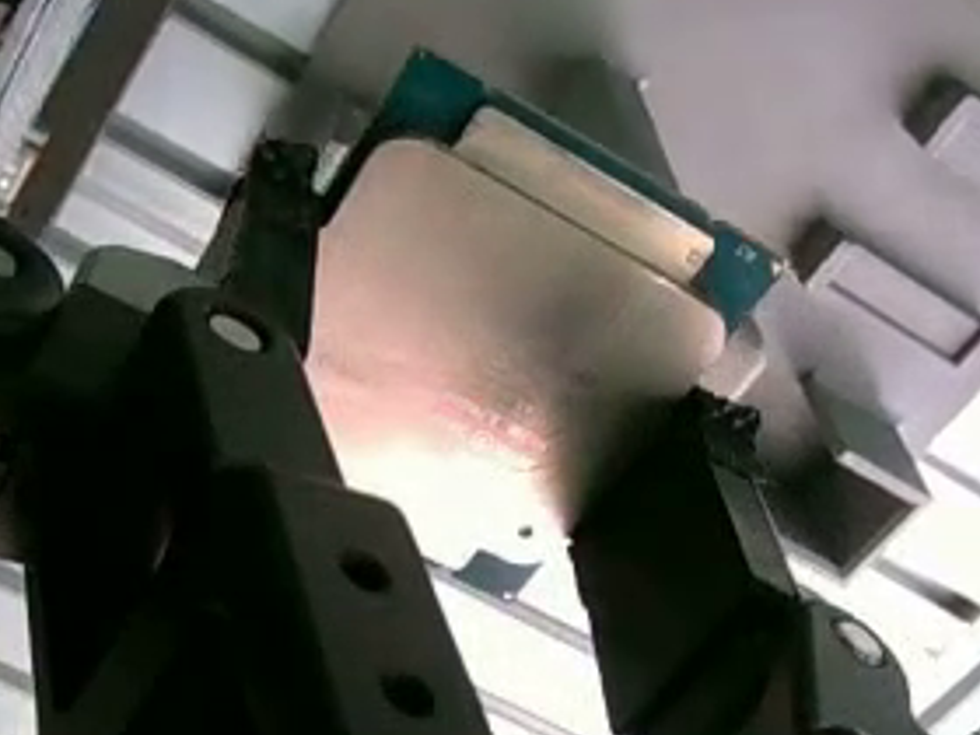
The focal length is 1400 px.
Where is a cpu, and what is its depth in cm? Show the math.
Pixel: (502, 362)
Edges: (320, 233), (647, 435)
Size in the image = √((647 - 320)² + (435 - 233)²) = 384 px
Actual size ≈ 4.1 cm
Depth = focal length × actual size / size in the image = 1400 × 4.1 / 384 = 14.9 cm
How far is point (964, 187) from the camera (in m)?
0.375
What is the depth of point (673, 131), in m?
0.369
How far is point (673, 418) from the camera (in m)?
0.148
